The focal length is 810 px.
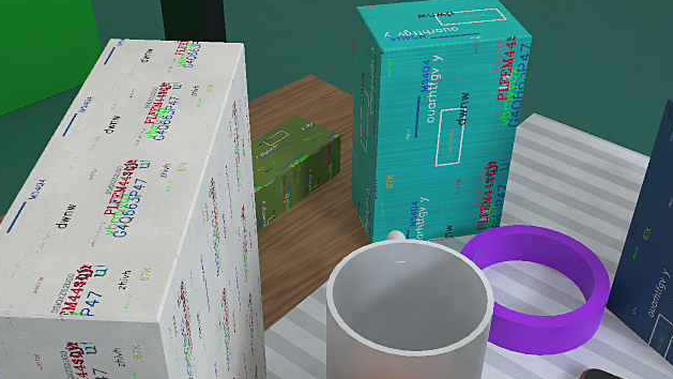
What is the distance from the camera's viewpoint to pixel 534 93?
2084mm

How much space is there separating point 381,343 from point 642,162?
30.1 centimetres

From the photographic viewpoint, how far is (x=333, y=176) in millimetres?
627

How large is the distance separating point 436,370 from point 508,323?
11.6 cm

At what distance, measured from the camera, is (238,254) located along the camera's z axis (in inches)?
13.53

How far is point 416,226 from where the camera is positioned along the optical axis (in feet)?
1.81

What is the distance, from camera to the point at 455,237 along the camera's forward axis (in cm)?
56.7

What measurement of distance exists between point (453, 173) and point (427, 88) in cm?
7.1

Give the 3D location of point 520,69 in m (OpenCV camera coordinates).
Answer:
(0.112, -0.073, 0.495)

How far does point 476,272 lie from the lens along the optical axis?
407 millimetres

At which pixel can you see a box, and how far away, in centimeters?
[434, 115], 50.1 centimeters

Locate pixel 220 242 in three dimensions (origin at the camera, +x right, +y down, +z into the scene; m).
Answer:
(-0.043, 0.020, 0.302)

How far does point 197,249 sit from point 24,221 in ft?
0.17

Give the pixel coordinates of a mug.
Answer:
[409, 316]

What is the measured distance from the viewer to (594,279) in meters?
0.50

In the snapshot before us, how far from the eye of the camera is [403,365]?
36.6cm
